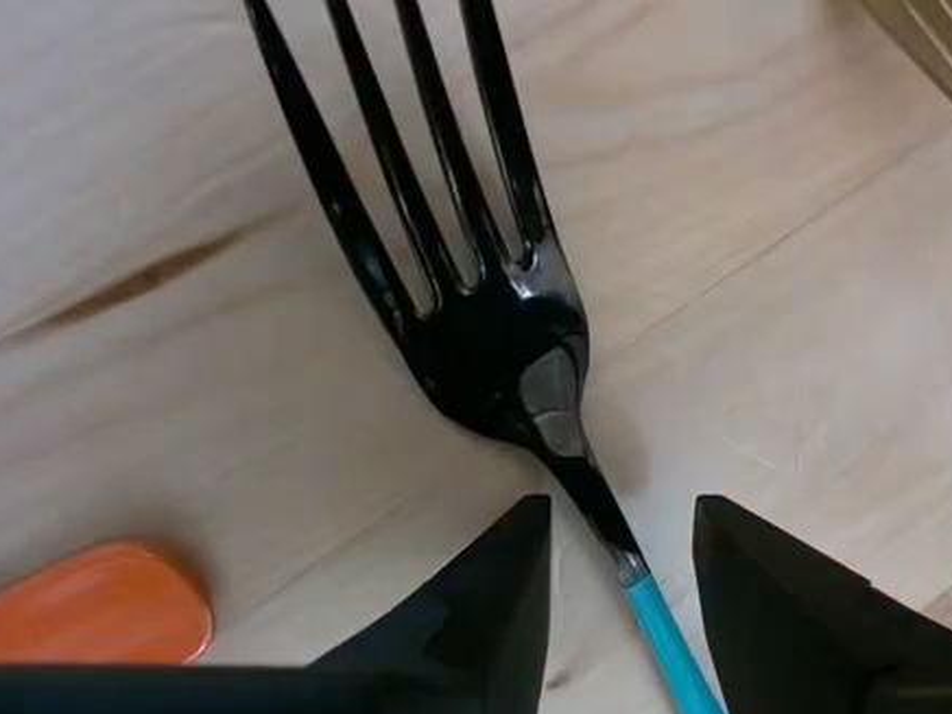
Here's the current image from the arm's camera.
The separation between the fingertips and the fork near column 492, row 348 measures 4 centimetres.
